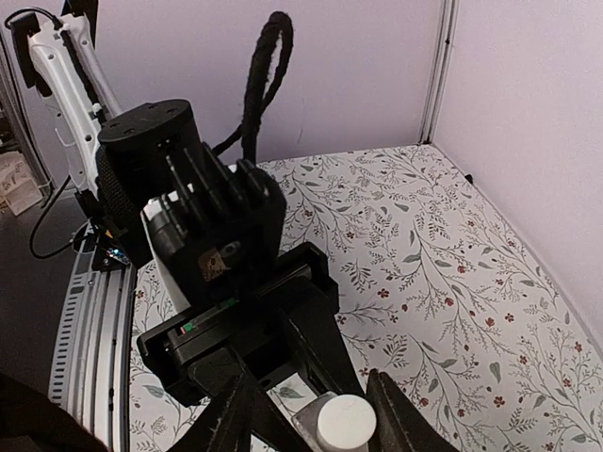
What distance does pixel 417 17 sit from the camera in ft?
1.998

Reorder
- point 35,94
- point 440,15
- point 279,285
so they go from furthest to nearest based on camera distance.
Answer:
point 440,15
point 35,94
point 279,285

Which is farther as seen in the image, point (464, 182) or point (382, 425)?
point (464, 182)

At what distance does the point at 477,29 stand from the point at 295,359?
29.36 inches

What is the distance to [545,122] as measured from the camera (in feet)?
1.485

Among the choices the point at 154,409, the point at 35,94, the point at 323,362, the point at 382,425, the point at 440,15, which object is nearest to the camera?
the point at 382,425

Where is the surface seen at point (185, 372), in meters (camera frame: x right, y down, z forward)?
(-0.049, 0.061, 0.117)

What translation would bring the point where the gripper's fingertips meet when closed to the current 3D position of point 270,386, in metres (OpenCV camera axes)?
(-0.019, 0.037, 0.068)

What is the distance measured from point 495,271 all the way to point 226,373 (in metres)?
0.520

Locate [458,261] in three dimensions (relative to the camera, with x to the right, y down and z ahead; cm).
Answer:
(26.7, 6.4, 50.5)

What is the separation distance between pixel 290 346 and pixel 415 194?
0.558m

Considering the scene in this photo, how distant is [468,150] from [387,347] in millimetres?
531

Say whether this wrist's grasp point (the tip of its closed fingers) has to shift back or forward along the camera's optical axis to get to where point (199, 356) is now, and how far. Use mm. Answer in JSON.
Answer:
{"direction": "forward", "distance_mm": 26}

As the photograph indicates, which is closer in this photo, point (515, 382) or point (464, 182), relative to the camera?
point (515, 382)

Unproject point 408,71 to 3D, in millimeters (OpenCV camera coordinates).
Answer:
(262, -379, 704)

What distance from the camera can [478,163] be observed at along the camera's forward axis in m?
0.666

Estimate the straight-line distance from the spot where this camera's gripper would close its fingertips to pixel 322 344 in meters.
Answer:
0.032

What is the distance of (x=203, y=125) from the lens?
2.252ft

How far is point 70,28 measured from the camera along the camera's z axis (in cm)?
21.3

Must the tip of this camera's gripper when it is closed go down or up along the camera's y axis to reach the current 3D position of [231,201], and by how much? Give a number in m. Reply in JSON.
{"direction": "up", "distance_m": 0.058}

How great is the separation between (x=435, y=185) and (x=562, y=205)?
11.01 inches

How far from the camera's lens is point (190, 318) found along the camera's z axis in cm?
13.4

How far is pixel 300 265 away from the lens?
15.7cm

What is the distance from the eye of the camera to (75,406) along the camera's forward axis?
12.21 inches

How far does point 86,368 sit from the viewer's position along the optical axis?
1.161 feet

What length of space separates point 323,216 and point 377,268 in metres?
0.147

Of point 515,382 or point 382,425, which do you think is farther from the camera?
point 515,382
